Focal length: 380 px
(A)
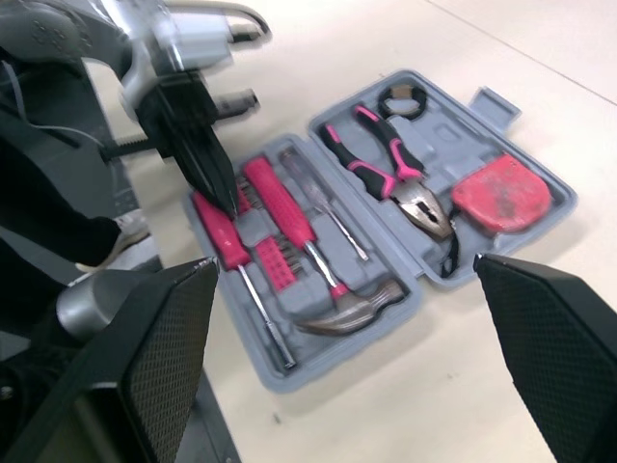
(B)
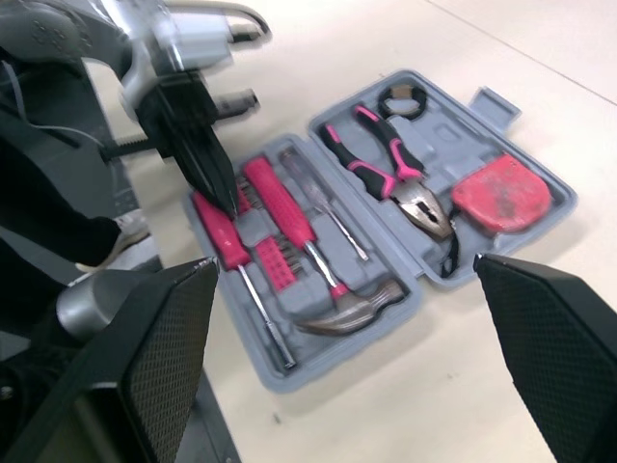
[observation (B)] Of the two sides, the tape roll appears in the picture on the right.
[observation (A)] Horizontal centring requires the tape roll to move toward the left.
